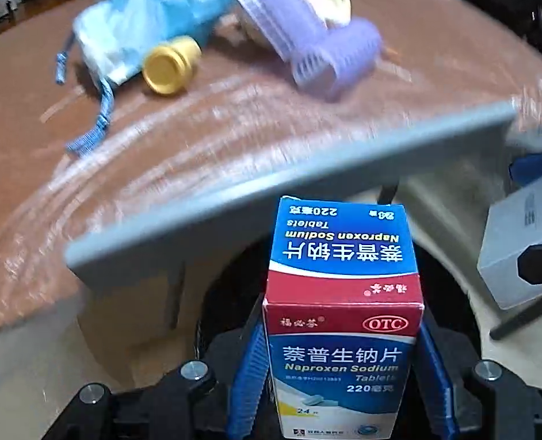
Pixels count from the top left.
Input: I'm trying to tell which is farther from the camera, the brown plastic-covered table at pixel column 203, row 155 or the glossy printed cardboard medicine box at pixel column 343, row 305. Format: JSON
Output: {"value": "brown plastic-covered table"}
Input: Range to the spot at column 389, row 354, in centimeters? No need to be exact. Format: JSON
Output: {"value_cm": 10}
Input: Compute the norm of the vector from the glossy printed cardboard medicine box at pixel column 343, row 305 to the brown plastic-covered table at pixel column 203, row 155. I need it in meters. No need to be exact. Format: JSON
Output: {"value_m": 0.12}
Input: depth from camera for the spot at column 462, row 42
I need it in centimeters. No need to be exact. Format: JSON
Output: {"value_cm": 28}
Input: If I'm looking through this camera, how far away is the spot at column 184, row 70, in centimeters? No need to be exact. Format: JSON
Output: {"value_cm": 21}
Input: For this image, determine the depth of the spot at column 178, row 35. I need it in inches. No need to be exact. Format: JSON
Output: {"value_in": 9}
